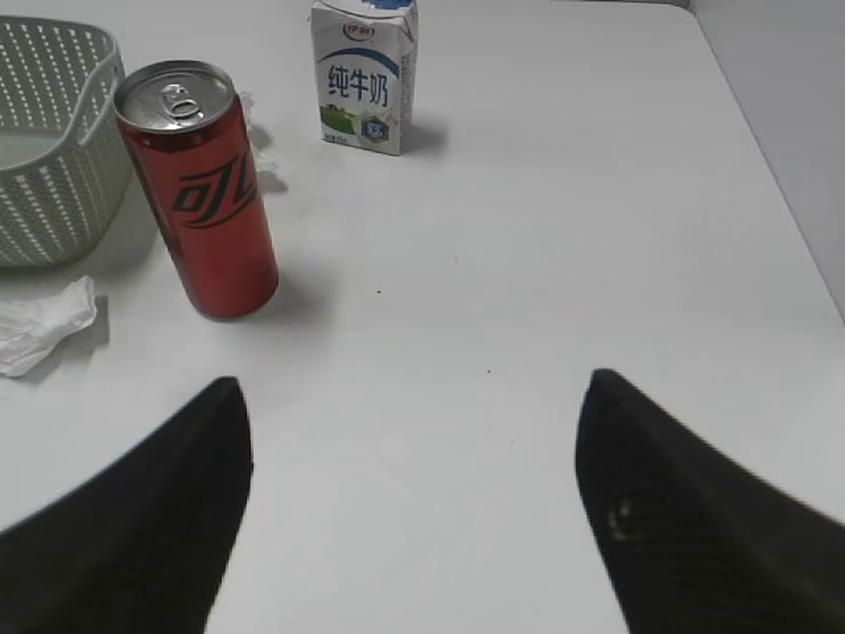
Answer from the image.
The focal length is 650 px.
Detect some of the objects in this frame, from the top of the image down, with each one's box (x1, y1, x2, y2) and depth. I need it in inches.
- white milk carton: [310, 0, 419, 155]; 17.1 in
- gray plastic basket: [0, 16, 131, 267]; 14.1 in
- red soda can: [115, 61, 279, 318]; 11.3 in
- white tissue: [239, 91, 279, 174]; 17.6 in
- white tissue: [0, 276, 96, 376]; 14.2 in

